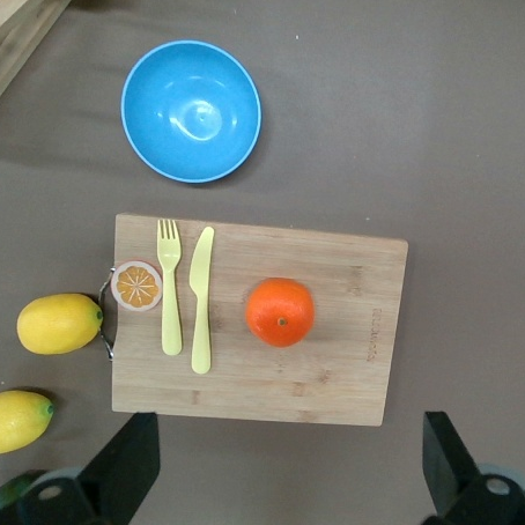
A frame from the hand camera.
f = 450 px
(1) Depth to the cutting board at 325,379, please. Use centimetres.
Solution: I'd estimate 54.8 cm.
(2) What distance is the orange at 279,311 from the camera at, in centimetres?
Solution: 46.9 cm from the camera.
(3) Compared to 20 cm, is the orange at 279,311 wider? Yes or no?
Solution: No.
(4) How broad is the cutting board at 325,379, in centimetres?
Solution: About 32.4 cm across.
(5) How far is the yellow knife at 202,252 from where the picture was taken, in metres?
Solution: Approximately 0.504 m.
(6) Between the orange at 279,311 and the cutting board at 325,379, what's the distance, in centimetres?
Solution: Around 13.2 cm.
